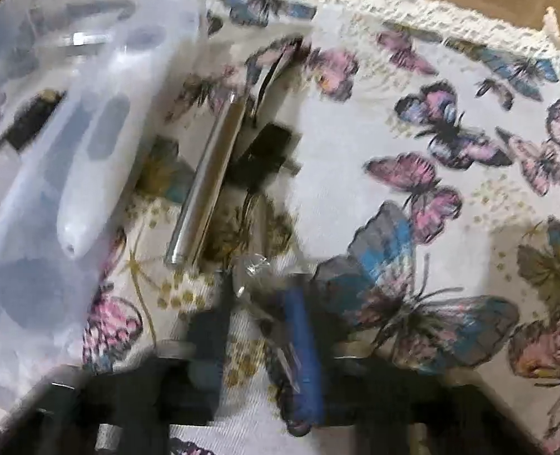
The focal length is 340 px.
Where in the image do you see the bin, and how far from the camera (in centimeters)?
(6, 255), 7.5 centimeters

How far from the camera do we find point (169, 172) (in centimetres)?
16.4

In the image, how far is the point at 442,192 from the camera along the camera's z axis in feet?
0.544

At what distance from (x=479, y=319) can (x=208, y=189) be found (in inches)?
5.35

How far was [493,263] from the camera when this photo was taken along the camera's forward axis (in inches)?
5.70

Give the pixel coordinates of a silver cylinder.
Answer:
[207,178]

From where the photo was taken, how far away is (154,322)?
128mm

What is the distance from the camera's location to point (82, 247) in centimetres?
13.3

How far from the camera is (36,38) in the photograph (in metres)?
0.199

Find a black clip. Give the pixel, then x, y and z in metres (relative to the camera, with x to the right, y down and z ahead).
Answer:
[267, 152], at (-0.006, -0.038, 0.173)

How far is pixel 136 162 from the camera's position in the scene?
0.525 ft

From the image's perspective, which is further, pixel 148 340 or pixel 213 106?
pixel 213 106

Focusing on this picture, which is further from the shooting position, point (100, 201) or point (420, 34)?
point (420, 34)

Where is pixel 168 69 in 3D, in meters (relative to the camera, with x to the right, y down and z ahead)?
(-0.063, -0.090, 0.174)

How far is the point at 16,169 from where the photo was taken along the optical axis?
0.122m

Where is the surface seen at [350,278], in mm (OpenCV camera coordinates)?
(30, 22, 143)

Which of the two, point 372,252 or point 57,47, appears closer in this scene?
point 372,252

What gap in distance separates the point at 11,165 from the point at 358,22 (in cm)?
26.5

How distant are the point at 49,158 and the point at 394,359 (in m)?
0.143
